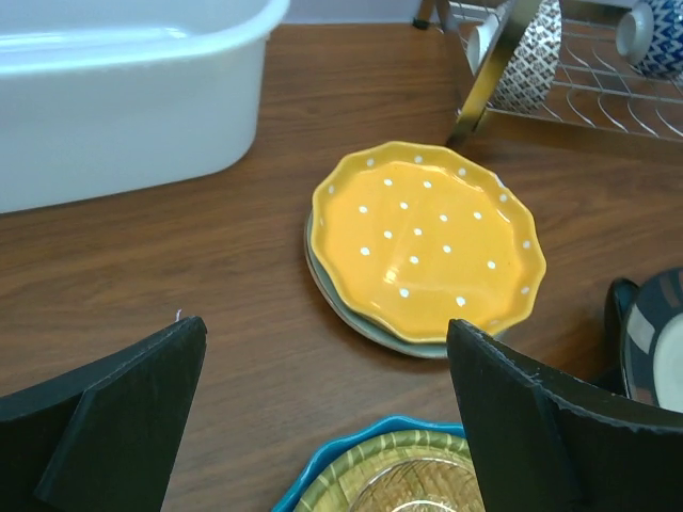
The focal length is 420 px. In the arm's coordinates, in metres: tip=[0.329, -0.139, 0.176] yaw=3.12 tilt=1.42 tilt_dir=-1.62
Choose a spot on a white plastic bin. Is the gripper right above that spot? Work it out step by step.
White plastic bin: at (129, 95)
Going straight down, the gripper lands at: (297, 423)
Error right in the image ≈ -0.121 m
Error up in the image ≈ 0.164 m
Image right, in the arm's axes = (cos(yaw), sin(yaw)) = (cos(3.12), sin(3.12)) = (-1.000, 0.022)
Image up, in the arm's axes = (-sin(yaw), cos(yaw)) = (-0.022, -1.000)
Move = error right · image right + error up · image up = -0.121 · (-1.000, 0.022) + 0.164 · (-0.022, -1.000) = (0.117, -0.167) m
Goal = tip + move = (0.329, -0.139) + (0.117, -0.167) = (0.446, -0.306) m
Length of the move = √(0.117² + (-0.167)²) = 0.204 m
Lined up (within 0.02 m)? 0.204 ≥ 0.02, so no
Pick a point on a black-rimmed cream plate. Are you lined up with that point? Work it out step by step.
Black-rimmed cream plate: at (653, 330)
Going straight down, the gripper lands at: (297, 423)
Error right in the image ≈ 0.246 m
Error up in the image ≈ 0.056 m
Image right, in the arm's axes = (cos(yaw), sin(yaw)) = (cos(3.12), sin(3.12)) = (-1.000, 0.022)
Image up, in the arm's axes = (-sin(yaw), cos(yaw)) = (-0.022, -1.000)
Move = error right · image right + error up · image up = 0.246 · (-1.000, 0.022) + 0.056 · (-0.022, -1.000) = (-0.247, -0.051) m
Goal = tip + move = (0.329, -0.139) + (-0.247, -0.051) = (0.082, -0.190) m
Length of the move = √((-0.247)² + (-0.051)²) = 0.252 m
Lined up (within 0.02 m)? 0.252 ≥ 0.02, so no
